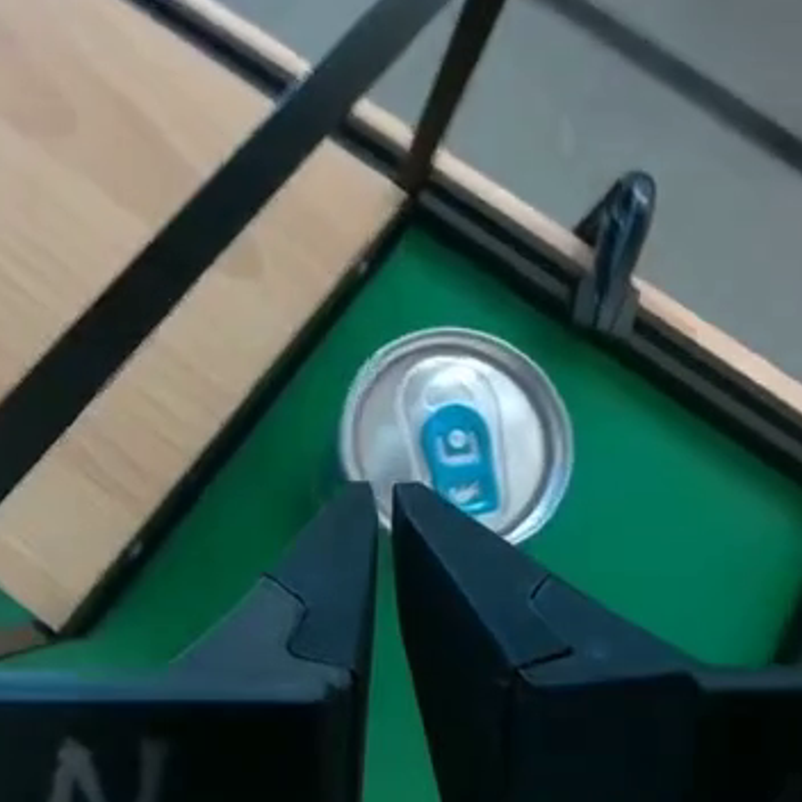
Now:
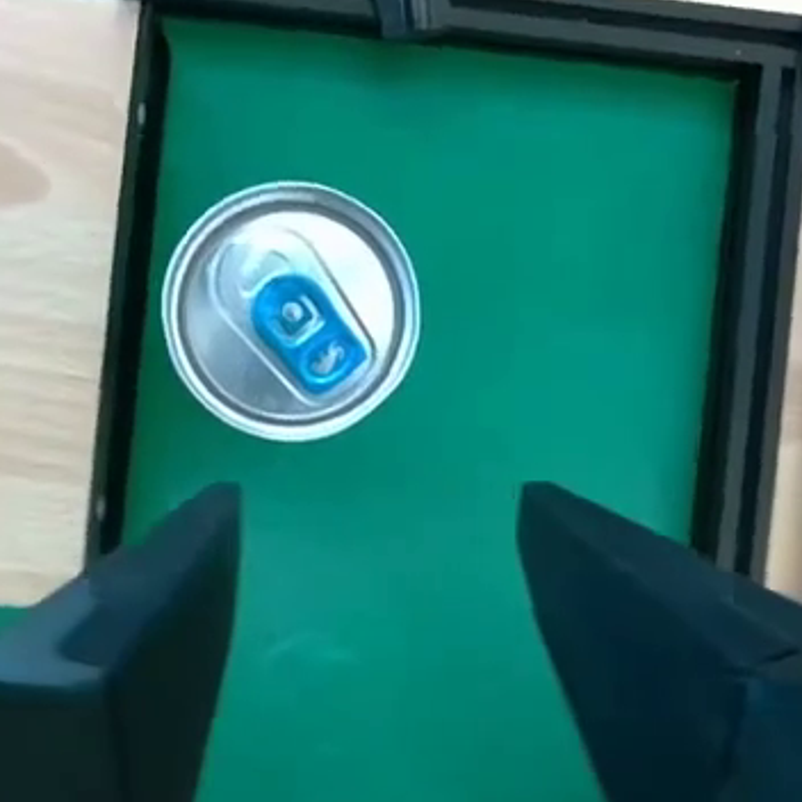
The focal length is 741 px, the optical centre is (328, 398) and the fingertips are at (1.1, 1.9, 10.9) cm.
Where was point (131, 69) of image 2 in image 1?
[371, 235]
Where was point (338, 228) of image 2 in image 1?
[521, 397]
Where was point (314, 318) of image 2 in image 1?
[472, 453]
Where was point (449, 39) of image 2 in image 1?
[617, 351]
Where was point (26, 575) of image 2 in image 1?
[41, 570]
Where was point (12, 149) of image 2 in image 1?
[254, 233]
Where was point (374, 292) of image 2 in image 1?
[527, 462]
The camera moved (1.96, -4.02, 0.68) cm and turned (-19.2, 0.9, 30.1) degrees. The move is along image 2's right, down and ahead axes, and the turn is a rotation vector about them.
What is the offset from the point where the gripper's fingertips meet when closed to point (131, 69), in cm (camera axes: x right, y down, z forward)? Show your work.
Same point in image 1: (371, 235)
Lens distortion: small
Corrected for the turn = (371, 235) rotated by (19.2, -0.9, -30.1) degrees = (194, -42)
Shift in y = -42 - 69 = -111 px
Pixels from centre = -42 - 398 = -440 px
Depth = (focal length * move down - pixels from centre * move ahead) / shift = (741 * (-4.02) - (-440) * 0.68) / (-111) = (-2978.82 - (-299.2)) / (-111) = -2679.62 / (-111) = 24.1 cm
Right of the camera = (x - centre x) * depth / focal length = (131 - 328) * 24.1 / 741 = -6.4 cm
Down from the camera = (y - centre y) * depth / focal length = (69 - 398) * 24.1 / 741 = -10.7 cm
Offset = (right, down, depth) - fingertips = (-6.4, -10.7, 24.1) - (1.1, 1.9, 10.9) = (-7.5, -12.6, 13.2) cm
Is that point where the fingertips would close? no
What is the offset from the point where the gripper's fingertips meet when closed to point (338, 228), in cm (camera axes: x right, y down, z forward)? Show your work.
Same point in image 1: (521, 397)
Lens distortion: small
Corrected for the turn = (521, 397) rotated by (19.2, -0.9, -30.1) degrees = (428, 46)
Shift in y = 46 - 228 = -182 px
Pixels from centre = 46 - 398 = -352 px
Depth = (focal length * move down - pixels from centre * move ahead) / shift = (741 * (-4.02) - (-352) * 0.68) / (-182) = (-2978.82 - (-239.36)) / (-182) = -2739.46 / (-182) = 15.1 cm
Right of the camera = (x - centre x) * depth / focal length = (338 - 328) * 15.1 / 741 = 0.2 cm
Down from the camera = (y - centre y) * depth / focal length = (228 - 398) * 15.1 / 741 = -3.5 cm
Offset = (right, down, depth) - fingertips = (0.2, -3.5, 15.1) - (1.1, 1.9, 10.9) = (-0.9, -5.4, 4.2) cm
Is that point where the fingertips would close? no
